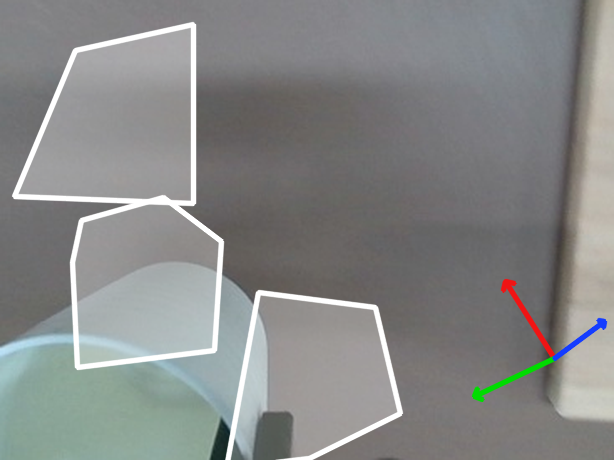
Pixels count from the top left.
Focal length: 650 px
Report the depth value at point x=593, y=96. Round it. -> Close to 0.26 m.
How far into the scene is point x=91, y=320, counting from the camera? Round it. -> Depth: 0.15 m.
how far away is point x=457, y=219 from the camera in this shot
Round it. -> I'd say 0.29 m.
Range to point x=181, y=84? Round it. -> Around 0.29 m.
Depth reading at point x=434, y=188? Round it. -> 0.29 m or so.
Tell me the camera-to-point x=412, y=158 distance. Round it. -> That's 0.29 m.
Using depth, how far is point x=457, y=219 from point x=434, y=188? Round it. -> roughly 0.02 m
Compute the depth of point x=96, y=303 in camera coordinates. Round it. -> Point x=96, y=303 sits about 0.17 m away.
